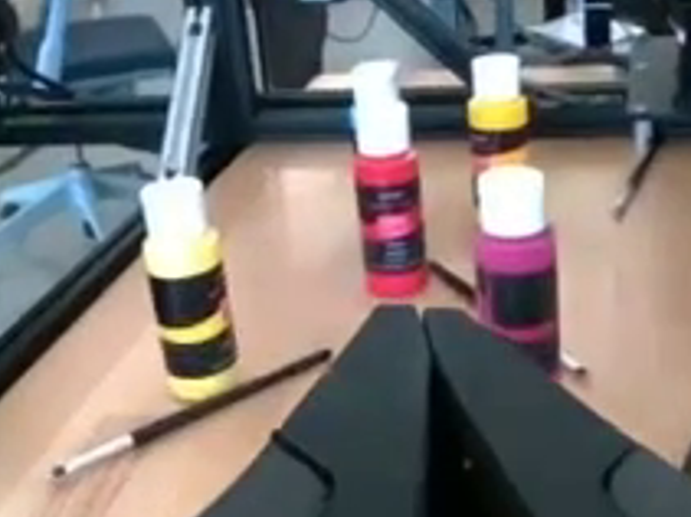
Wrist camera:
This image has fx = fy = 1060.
Operator: The spot at pixel x=620, y=227 to the spot at pixel x=31, y=99, how far, in centimetres?
Robot: 53.8 centimetres
Operator: what is distance of the spot at pixel x=83, y=292 to the camera
In centimetres, please.
Robot: 60.7 centimetres
Operator: is the spot at pixel x=620, y=227 behind the spot at pixel x=401, y=374 depth-wise
True or false?
Robot: true
Operator: Can you tell how far the spot at pixel x=604, y=243 is from the camera, in centimetres?
Robot: 59.9 centimetres
Operator: Which one is more in the foreground, the spot at pixel x=273, y=482 or the spot at pixel x=31, y=99?
Robot: the spot at pixel x=273, y=482
